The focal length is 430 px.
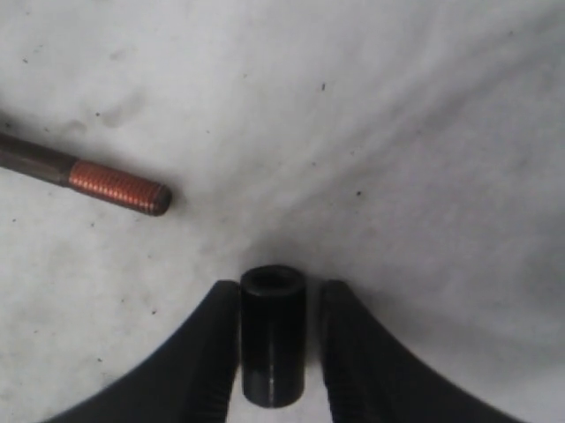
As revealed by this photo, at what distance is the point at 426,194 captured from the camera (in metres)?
0.11

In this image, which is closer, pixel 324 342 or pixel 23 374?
pixel 324 342

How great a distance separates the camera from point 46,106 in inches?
5.18

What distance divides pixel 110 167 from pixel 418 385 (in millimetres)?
99

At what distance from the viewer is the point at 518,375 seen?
0.384 feet

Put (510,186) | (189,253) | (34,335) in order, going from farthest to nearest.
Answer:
(34,335) → (189,253) → (510,186)

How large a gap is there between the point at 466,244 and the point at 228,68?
78 mm

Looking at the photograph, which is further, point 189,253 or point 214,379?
point 189,253

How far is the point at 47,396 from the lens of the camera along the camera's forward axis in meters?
0.16

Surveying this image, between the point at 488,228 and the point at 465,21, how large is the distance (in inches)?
1.99

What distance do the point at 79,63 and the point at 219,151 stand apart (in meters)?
0.05

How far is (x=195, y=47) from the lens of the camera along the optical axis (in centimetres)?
11.7

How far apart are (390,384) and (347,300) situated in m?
0.03

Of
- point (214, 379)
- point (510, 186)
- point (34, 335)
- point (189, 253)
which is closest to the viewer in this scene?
point (214, 379)

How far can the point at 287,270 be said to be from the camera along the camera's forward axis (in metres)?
0.12

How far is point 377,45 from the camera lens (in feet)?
0.35

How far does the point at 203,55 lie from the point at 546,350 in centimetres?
11.9

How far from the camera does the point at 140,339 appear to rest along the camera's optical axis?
0.14m

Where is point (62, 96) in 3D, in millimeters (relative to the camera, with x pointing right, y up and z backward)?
(-66, 29, -130)

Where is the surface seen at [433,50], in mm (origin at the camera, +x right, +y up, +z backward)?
(35, 34, -104)

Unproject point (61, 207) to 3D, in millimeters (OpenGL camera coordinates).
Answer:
(-71, -5, -139)

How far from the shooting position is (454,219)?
11.2 centimetres
